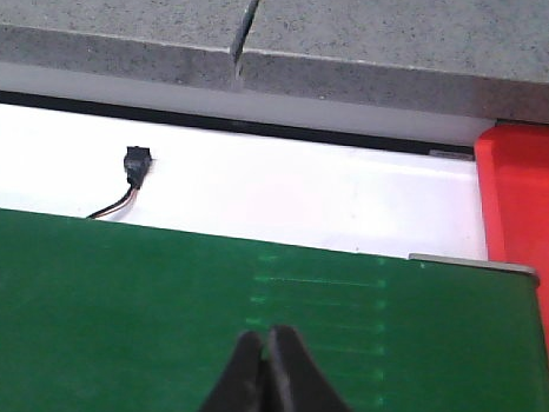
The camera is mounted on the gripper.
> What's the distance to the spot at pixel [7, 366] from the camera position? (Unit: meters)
roughly 0.314 meters
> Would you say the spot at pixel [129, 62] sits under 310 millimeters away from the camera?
no
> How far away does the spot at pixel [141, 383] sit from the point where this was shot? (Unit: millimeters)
roughly 310 millimeters
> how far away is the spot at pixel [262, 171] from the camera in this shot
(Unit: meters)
roughly 0.513 meters
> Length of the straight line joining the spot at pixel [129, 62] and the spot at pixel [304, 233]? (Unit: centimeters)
roughly 20.8 centimeters
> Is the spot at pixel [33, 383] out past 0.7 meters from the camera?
no
